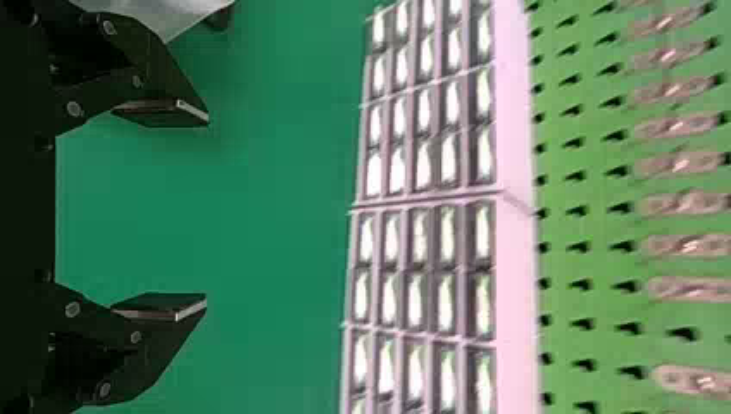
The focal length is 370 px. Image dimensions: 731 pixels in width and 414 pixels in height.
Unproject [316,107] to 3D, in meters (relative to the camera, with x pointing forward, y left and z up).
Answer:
(0.518, 0.071, 0.143)

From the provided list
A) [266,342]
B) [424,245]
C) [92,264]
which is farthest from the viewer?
[424,245]

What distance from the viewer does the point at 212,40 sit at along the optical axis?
40.0 cm

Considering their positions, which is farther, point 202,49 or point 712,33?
point 712,33

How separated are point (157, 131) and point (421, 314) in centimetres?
34.5

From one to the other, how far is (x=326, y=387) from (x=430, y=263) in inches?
8.67

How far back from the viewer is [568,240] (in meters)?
0.51

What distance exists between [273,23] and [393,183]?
259 mm

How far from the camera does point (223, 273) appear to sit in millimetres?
391

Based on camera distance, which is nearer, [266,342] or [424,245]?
[266,342]

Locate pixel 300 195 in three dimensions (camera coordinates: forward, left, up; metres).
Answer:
(0.484, 0.086, 0.019)

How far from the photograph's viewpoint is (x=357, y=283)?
519 mm

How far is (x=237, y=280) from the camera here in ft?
1.32

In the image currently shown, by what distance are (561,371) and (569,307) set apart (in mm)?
84

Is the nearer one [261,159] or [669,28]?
[261,159]

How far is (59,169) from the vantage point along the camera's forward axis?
0.946ft

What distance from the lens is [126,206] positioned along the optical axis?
1.062 ft

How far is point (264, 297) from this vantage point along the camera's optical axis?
430 mm

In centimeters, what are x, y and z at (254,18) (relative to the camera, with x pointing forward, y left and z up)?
(44.6, 13.6, 23.2)

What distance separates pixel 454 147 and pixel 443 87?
0.316 ft

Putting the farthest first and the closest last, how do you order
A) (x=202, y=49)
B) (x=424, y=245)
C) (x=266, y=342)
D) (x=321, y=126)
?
(x=321, y=126) → (x=424, y=245) → (x=266, y=342) → (x=202, y=49)

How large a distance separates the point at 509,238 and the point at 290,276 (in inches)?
10.59

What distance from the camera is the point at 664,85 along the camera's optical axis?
47.6 cm
